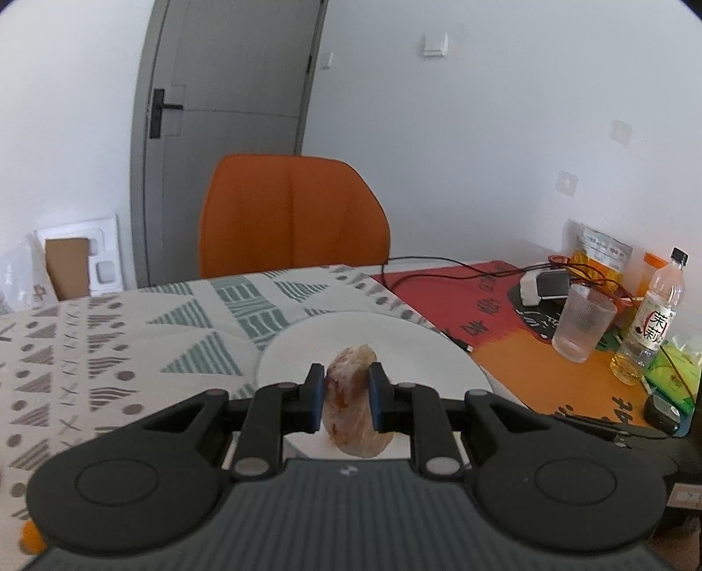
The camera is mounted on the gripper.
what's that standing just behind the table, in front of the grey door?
it's an orange chair.
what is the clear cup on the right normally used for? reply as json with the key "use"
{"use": "drinking"}
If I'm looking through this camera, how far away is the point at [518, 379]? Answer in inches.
13.7 inches.
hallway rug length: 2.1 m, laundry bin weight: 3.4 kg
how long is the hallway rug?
the hallway rug is 2.1 m long.
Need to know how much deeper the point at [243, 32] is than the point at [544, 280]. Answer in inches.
23.7 inches.
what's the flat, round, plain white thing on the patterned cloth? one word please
plate
